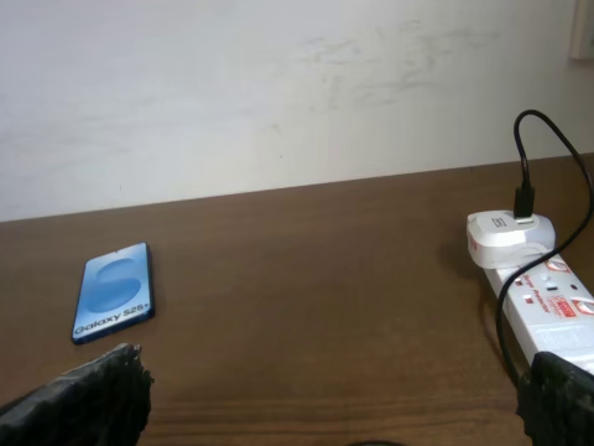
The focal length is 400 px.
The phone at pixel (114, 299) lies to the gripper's left.
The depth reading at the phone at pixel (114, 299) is forty-one centimetres.
